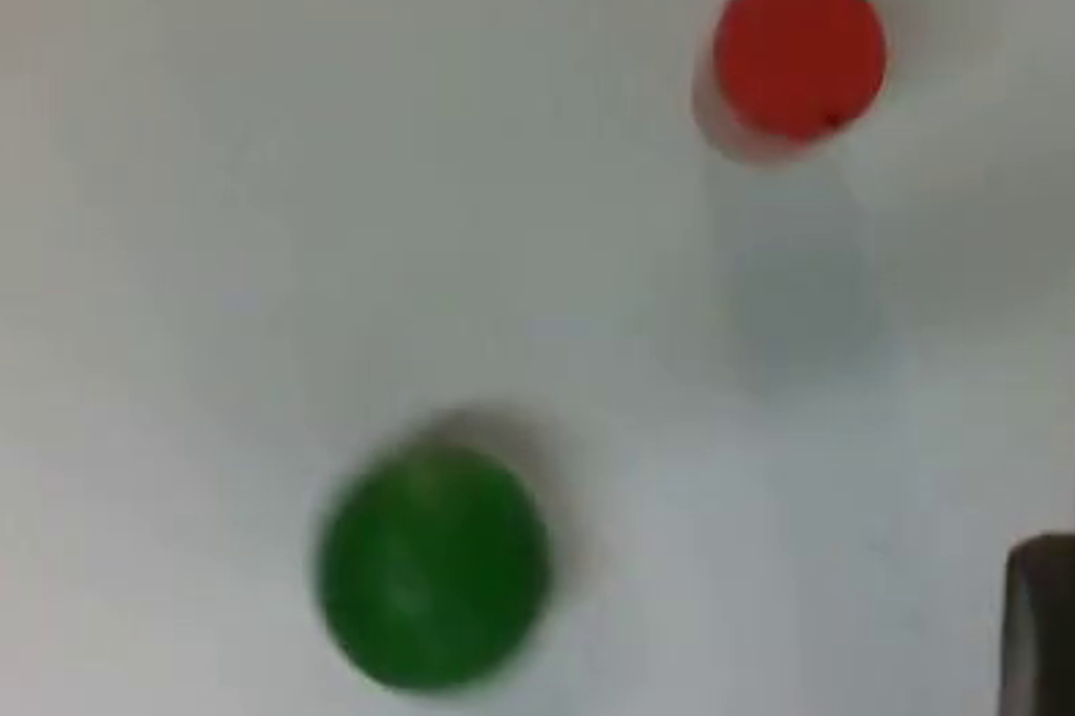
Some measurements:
If a bug swapped left and right in a detector, which object would it wrongly call the left one, the red cylinder @ (796, 50) or the green ball?
The red cylinder.
To shrink the gap between the red cylinder @ (796, 50) and the green ball, which way in the picture should the red cylinder @ (796, 50) be slid, right or left?
Left.
If each object's y is its pixel distance from the top edge of the image, which is farther from zero, the green ball or the red cylinder @ (796, 50)?
The green ball.
